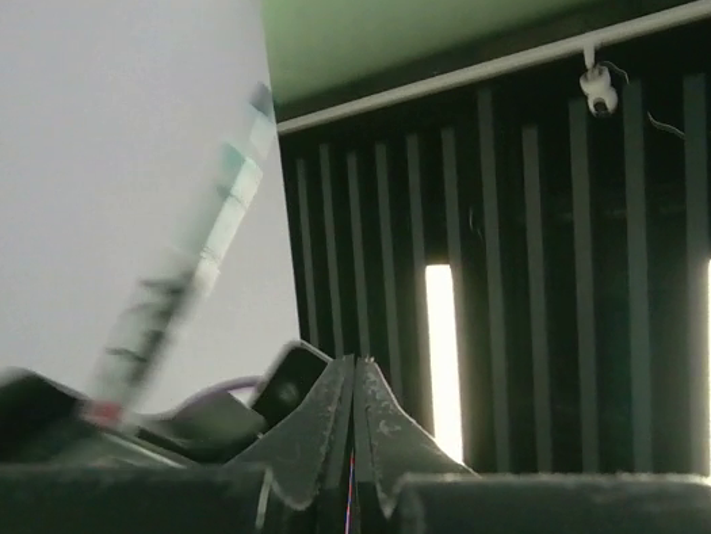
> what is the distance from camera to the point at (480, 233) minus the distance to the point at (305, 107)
-0.42 m
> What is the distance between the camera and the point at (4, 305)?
0.64 m
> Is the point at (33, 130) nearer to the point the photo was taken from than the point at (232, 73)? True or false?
true
